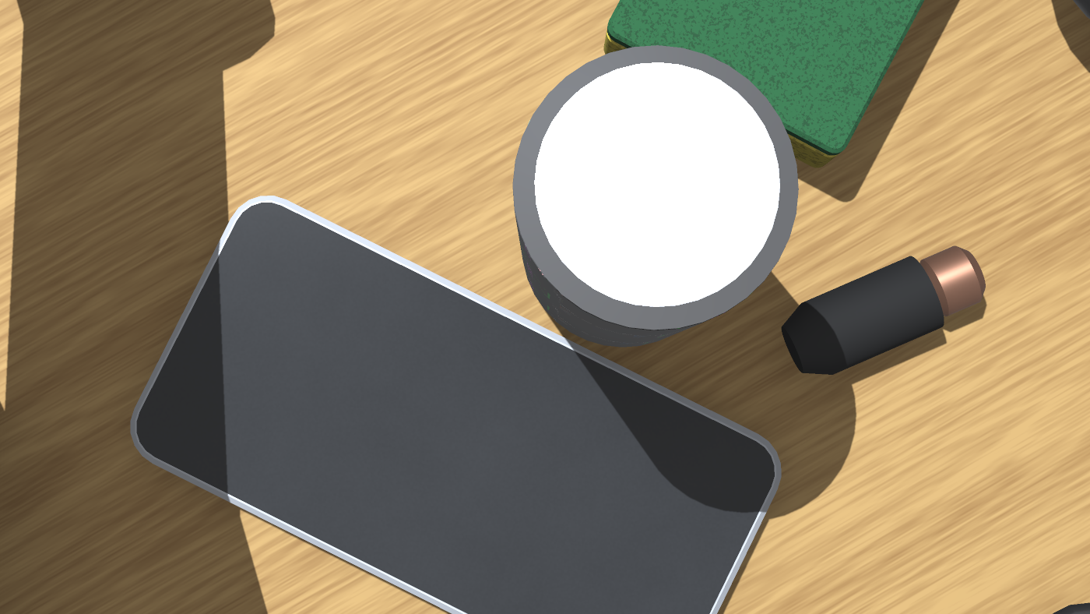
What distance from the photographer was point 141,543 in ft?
1.41

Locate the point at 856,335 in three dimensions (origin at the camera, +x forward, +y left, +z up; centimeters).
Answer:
(41.2, -7.9, -0.7)

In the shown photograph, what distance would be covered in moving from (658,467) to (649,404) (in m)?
0.02

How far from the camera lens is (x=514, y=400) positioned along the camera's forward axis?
42.2 centimetres

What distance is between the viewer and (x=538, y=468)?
42.1cm

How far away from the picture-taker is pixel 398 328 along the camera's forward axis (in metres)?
0.42

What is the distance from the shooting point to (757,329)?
0.43m

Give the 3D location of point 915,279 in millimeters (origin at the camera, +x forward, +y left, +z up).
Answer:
(413, -94, 7)

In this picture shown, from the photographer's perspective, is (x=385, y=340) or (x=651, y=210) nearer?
(x=651, y=210)

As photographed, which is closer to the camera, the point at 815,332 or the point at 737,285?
the point at 737,285

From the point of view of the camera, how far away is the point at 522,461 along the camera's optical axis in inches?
16.60

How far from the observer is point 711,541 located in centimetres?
42.1

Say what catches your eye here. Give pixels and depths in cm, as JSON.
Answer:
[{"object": "phone", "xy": [444, 433], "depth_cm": 42.2}]

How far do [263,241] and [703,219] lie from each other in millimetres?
162

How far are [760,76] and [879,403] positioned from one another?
93 mm

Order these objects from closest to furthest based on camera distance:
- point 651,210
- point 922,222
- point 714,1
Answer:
point 651,210, point 714,1, point 922,222

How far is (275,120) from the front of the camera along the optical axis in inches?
17.09

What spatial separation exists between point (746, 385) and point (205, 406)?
141 mm
